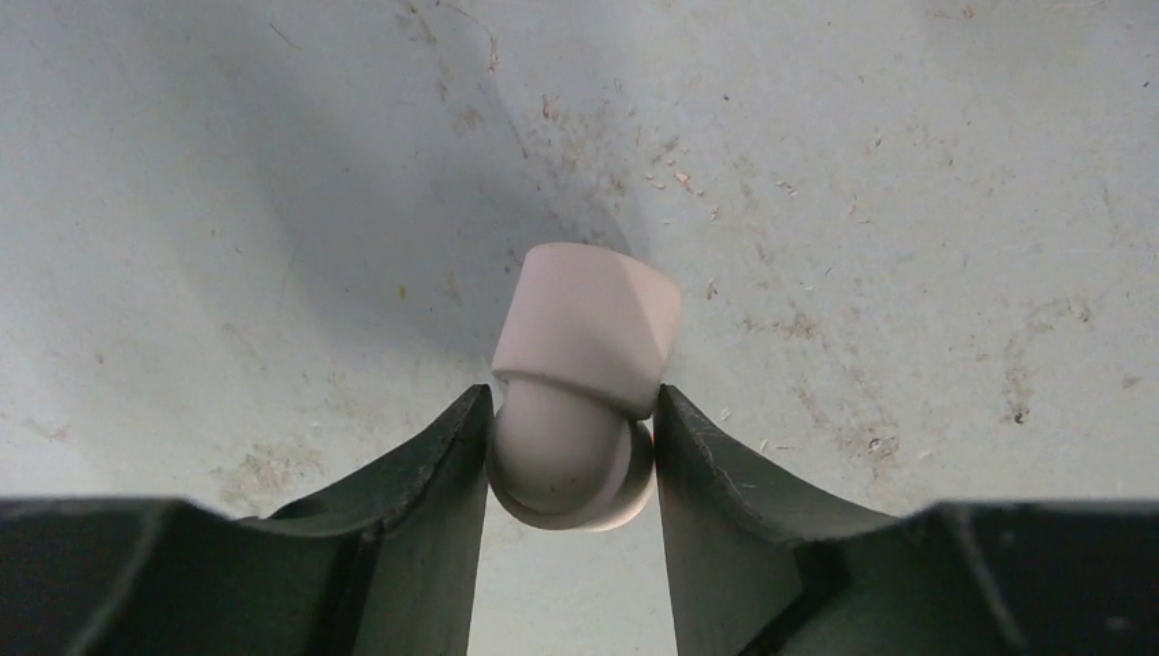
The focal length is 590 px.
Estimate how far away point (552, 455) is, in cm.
12.3
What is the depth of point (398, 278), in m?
0.160
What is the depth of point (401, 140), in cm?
15.4
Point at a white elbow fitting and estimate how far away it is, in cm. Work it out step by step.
Position in the image: (593, 315)
Edge pixels: (556, 527), (600, 249)
Apparent size = √((600 - 556)² + (527 - 249)²) = 281 px
True size ≈ 6.0 cm
Distance from the camera = focal length · true size / apparent size = 590 · 6.0 / 281 = 12.6 cm
